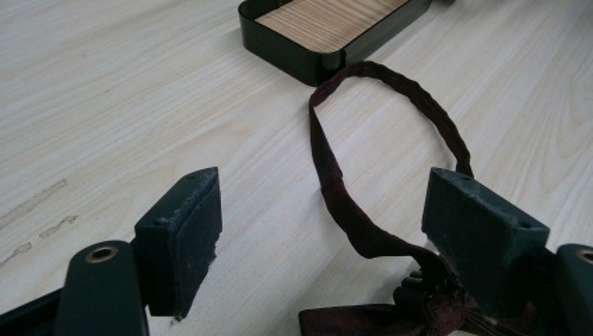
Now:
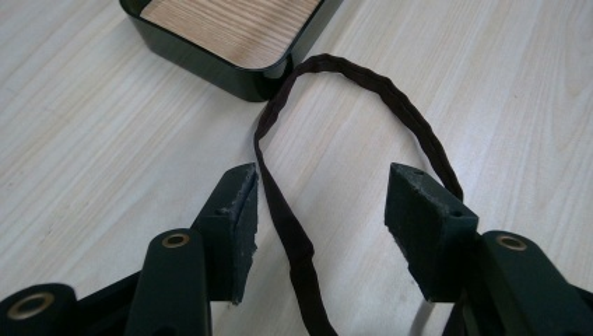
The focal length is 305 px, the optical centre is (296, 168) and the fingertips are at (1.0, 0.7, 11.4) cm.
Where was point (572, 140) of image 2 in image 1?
[576, 152]
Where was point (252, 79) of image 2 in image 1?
[314, 61]
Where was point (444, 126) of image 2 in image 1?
[460, 125]
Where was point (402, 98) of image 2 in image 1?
[426, 96]
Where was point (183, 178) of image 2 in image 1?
[251, 121]
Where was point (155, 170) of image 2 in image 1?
[232, 112]
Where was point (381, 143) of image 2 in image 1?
[406, 127]
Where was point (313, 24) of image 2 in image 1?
[367, 38]
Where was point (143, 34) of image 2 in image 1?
[246, 33]
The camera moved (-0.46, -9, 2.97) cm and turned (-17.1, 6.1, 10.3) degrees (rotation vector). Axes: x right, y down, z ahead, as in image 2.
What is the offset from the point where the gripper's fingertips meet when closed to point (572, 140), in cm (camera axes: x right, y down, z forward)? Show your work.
In image 1: (576, 152)
Lens distortion: small
With the camera's turn undone = (576, 152) rotated by (17.1, -6.1, -10.3) degrees = (526, 14)
Shift in y = 14 - 140 = -126 px
Pixels from centre = 14 - 168 = -154 px
Depth = (focal length * move down - pixels from centre * move ahead) / shift = (305 * (-9) - (-154) * 2.97) / (-126) = (-2745 - (-457.38)) / (-126) = -2287.62 / (-126) = 18.2 cm
Right of the camera ≈ 16.7 cm
Down from the camera ≈ -1.6 cm
Offset = (right, down, depth) - fingertips = (16.7, -1.6, 18.2) - (1.0, 0.7, 11.4) = (15.7, -2.3, 6.8) cm
If I closed now, would that point be between the fingertips? no
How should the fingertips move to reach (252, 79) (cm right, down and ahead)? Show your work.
In image 1: (314, 61)
Lens distortion: small
With the camera's turn undone = (314, 61) rotated by (17.1, -6.1, -10.3) degrees = (250, -56)
Shift in y = -56 - 79 = -135 px
Pixels from centre = -56 - 168 = -224 px
Depth = (focal length * move down - pixels from centre * move ahead) / shift = (305 * (-9) - (-224) * 2.97) / (-135) = (-2745 - (-665.28)) / (-135) = -2079.72 / (-135) = 15.4 cm
Right of the camera = (x - centre x) * depth / focal length = (252 - 296) * 15.4 / 305 = -2.2 cm
Down from the camera = (y - centre y) * depth / focal length = (79 - 168) * 15.4 / 305 = -4.5 cm
Offset = (right, down, depth) - fingertips = (-2.2, -4.5, 15.4) - (1.0, 0.7, 11.4) = (-3.2, -5.2, 4.0) cm
If I closed now, would that point be between the fingertips? no
